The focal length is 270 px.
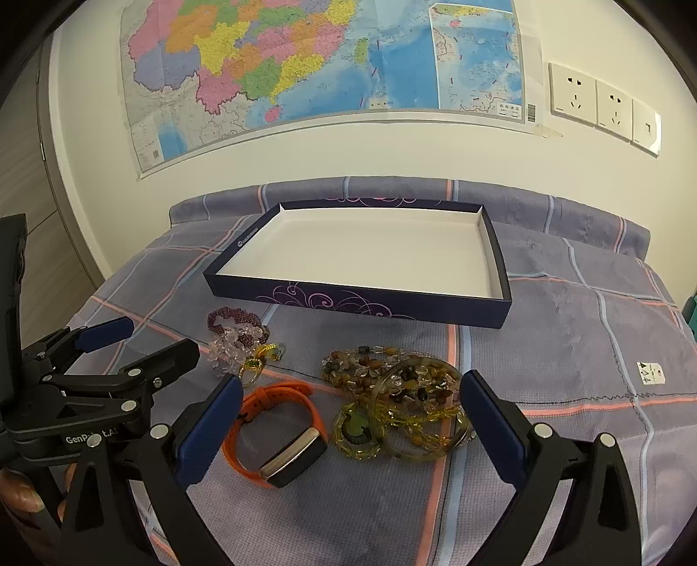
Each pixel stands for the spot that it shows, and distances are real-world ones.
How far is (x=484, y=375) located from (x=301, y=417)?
12.8cm

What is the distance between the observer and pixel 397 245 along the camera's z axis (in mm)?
298

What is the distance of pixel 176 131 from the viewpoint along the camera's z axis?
0.422 m

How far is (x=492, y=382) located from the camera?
0.523ft

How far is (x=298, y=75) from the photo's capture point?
310 mm

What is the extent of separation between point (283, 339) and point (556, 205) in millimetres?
425

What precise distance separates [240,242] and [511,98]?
43.4cm

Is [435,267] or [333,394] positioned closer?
[333,394]

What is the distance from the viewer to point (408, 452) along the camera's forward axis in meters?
0.135

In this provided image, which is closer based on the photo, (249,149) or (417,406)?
(417,406)

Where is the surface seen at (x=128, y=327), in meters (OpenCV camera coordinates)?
(-0.187, 0.022, 0.168)

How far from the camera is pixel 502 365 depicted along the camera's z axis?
168 millimetres

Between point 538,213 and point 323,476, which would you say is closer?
point 323,476

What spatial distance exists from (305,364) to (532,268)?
0.250 meters

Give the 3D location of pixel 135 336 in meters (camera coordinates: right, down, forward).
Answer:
(-0.248, 0.040, 0.235)

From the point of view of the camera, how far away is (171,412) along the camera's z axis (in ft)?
0.540

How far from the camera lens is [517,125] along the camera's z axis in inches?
10.61

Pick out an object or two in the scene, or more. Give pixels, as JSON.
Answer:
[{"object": "bangle", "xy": [401, 392]}, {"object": "map", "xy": [314, 65]}, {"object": "maroon bead bracelet", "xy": [227, 316]}, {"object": "small white tag", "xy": [651, 375]}, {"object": "clear crystal bracelet", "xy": [227, 348]}, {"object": "orange smart band", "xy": [279, 431]}]
